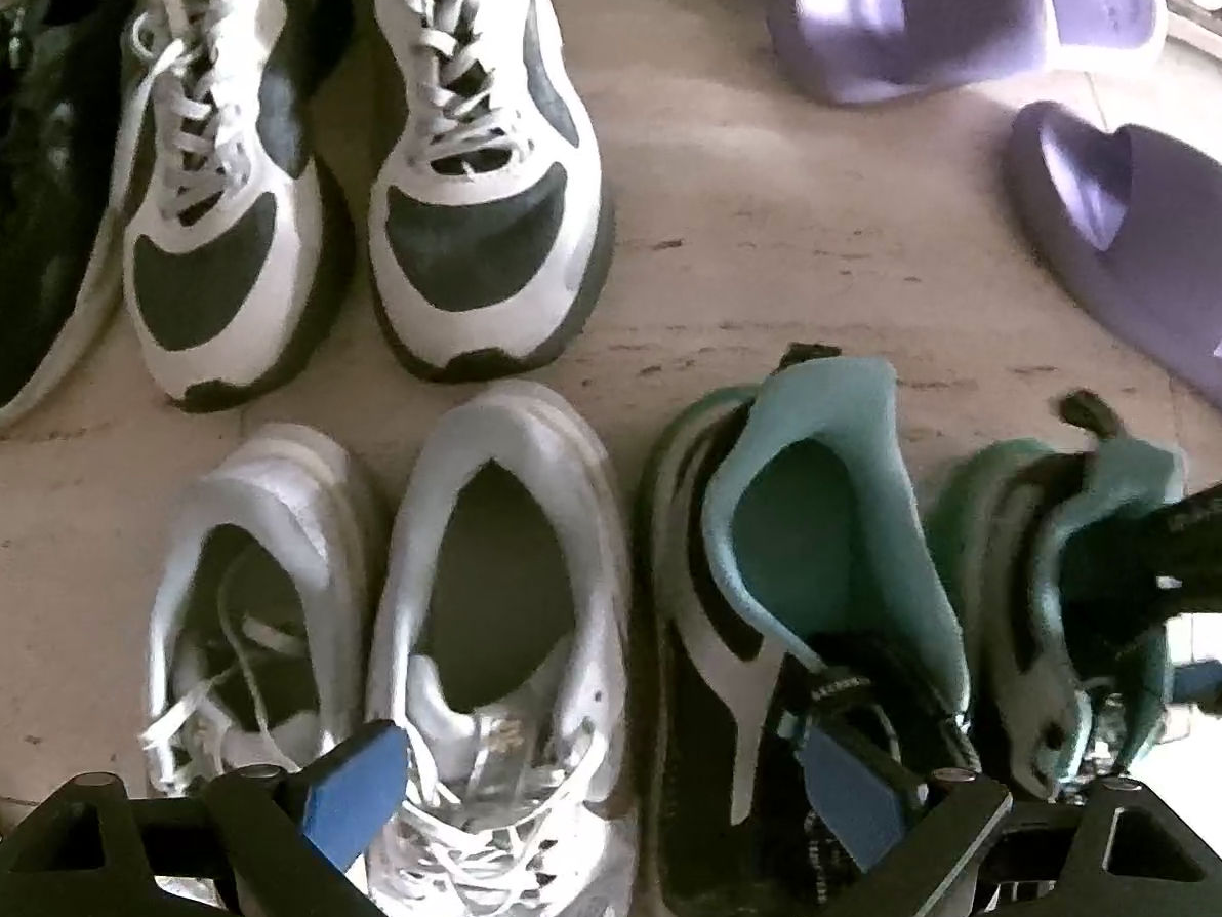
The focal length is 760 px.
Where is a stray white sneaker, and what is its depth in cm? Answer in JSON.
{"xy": [501, 624], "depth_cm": 23.3}
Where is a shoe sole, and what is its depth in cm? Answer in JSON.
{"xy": [479, 365], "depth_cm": 26.3}
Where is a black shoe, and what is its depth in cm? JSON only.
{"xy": [29, 290], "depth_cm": 24.3}
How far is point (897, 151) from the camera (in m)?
0.311
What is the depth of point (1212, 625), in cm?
31.3
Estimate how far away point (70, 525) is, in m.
0.287
